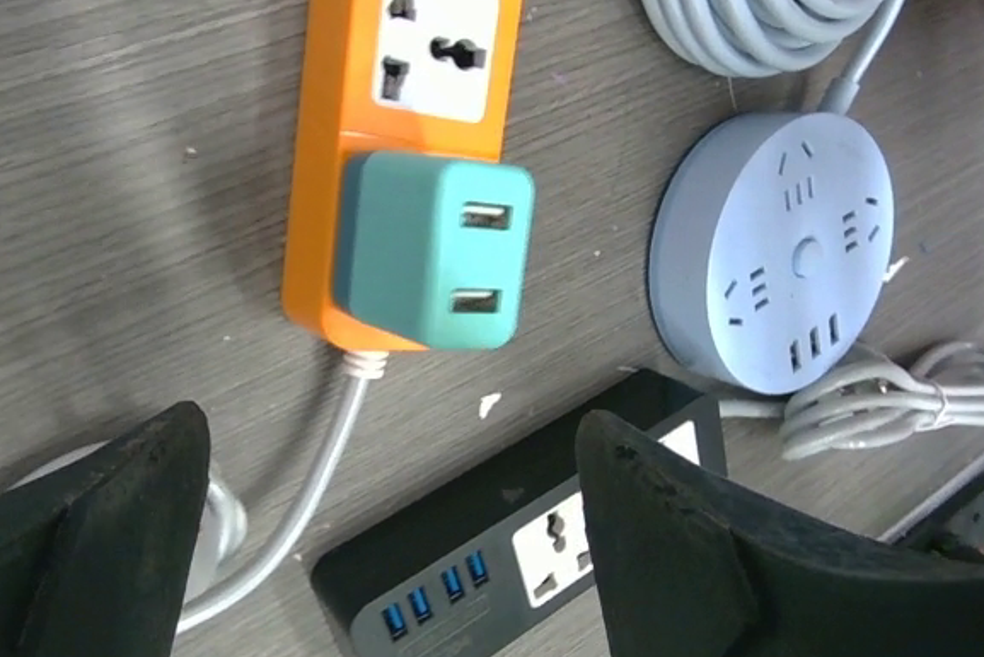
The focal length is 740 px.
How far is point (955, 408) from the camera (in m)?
0.345
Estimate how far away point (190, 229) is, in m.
0.201
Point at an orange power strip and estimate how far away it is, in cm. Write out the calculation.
Position in the image: (415, 12)
Edges: (299, 120), (501, 140)
Span in pixels = √((501 − 299)² + (140 − 120)²) = 203 px
Actual span ≈ 5.5 cm
Distance = focal length × actual span ÷ span in pixels = 740 × 5.5 ÷ 203 = 20.0 cm
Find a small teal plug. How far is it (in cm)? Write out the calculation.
Position in the image: (435, 209)
Edges: (419, 341), (443, 158)
Span in pixels = √((443 − 419)² + (341 − 158)²) = 185 px
Actual span ≈ 3.7 cm
Distance = focal length × actual span ÷ span in pixels = 740 × 3.7 ÷ 185 = 14.8 cm
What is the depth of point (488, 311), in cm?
16.1
